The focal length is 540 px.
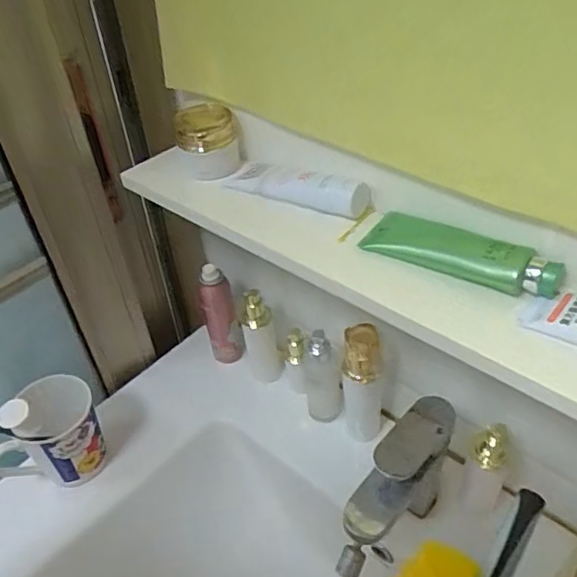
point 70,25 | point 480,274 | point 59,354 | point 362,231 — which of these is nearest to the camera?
point 480,274

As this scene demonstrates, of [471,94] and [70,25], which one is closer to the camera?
[70,25]

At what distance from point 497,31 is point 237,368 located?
0.53 metres

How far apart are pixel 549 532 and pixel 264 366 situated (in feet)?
1.31

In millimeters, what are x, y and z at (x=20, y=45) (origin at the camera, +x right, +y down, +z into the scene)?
(-244, -221, 487)

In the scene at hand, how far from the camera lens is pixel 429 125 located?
2.131 feet

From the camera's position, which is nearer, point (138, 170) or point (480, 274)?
point (480, 274)

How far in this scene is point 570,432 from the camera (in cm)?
54.7

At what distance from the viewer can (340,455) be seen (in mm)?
707

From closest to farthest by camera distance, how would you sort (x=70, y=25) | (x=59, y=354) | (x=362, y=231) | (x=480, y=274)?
(x=480, y=274), (x=362, y=231), (x=70, y=25), (x=59, y=354)

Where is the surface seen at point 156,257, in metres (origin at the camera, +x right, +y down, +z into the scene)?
(-0.178, -0.042, 0.725)

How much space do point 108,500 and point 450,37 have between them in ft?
2.14

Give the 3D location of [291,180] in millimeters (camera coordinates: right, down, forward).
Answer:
(3, -106, 522)

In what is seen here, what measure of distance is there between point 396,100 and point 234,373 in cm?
42.4

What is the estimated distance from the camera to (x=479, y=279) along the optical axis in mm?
416

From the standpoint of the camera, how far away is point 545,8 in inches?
19.98

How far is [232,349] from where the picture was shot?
30.41 inches

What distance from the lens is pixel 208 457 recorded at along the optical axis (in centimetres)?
70.5

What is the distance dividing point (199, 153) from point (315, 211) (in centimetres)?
14.4

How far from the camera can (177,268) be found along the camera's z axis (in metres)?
0.73

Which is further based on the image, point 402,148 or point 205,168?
point 402,148

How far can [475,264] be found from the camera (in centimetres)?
41.1

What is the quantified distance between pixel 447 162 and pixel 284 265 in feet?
1.16
